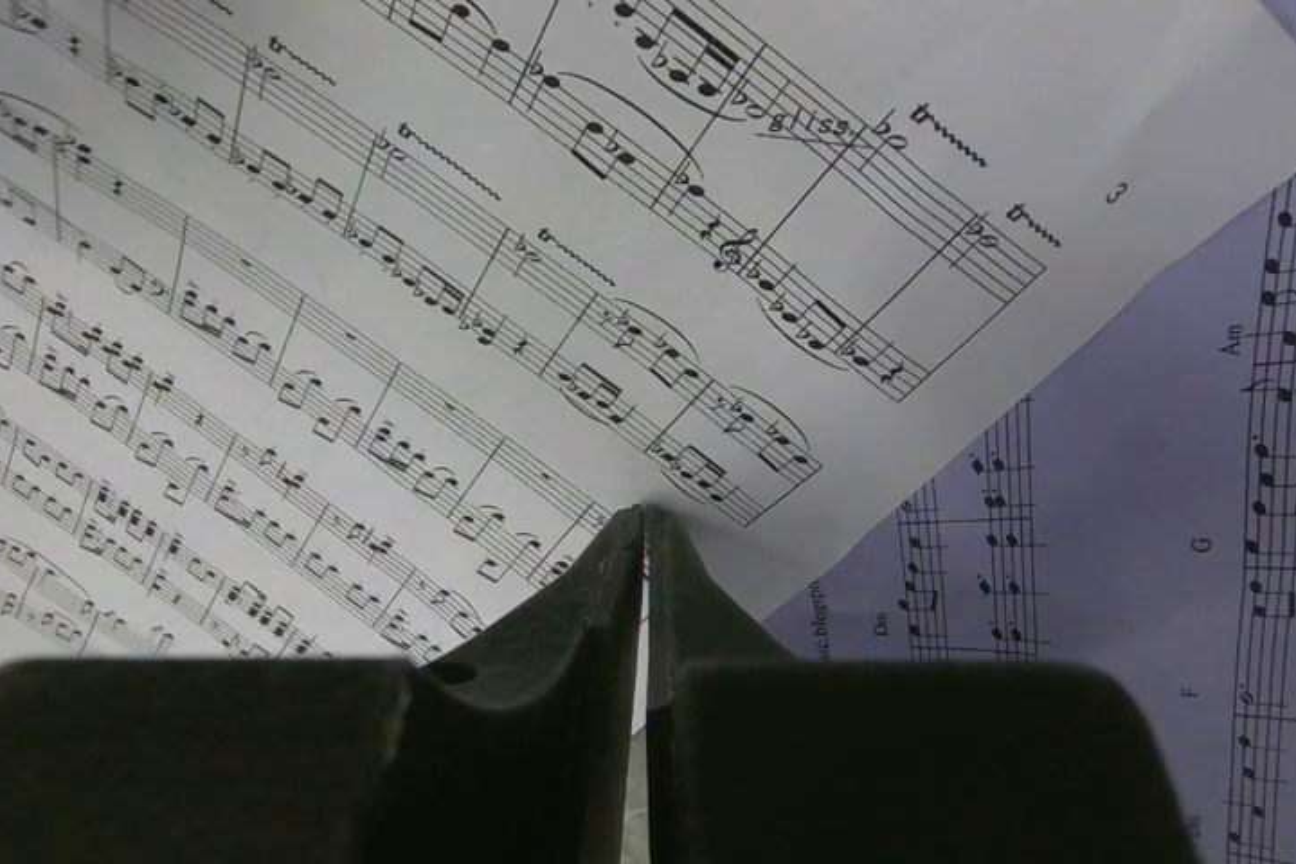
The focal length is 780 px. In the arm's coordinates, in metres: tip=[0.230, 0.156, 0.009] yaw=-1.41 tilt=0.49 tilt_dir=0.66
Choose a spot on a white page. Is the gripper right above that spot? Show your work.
White page: at (238, 180)
Spot straight below the gripper: (645, 524)
Offset right in the image ≈ -0.078 m
Offset up in the image ≈ 0.061 m
Image right, in the arm's axes = (cos(yaw), sin(yaw)) = (cos(-1.41), sin(-1.41)) = (0.160, -0.987)
Image up, in the arm's axes = (-sin(yaw), cos(yaw)) = (0.987, 0.160)
Move = offset right × image right + offset up × image up = -0.078 × (0.160, -0.987) + 0.061 × (0.987, 0.160) = (0.048, 0.087) m
Goal = tip + move = (0.230, 0.156) + (0.048, 0.087) = (0.278, 0.243) m
Length of the move = √(0.048² + 0.087²) = 0.099 m
Lined up (within 0.02 m)? 0.099 ≥ 0.02, so no
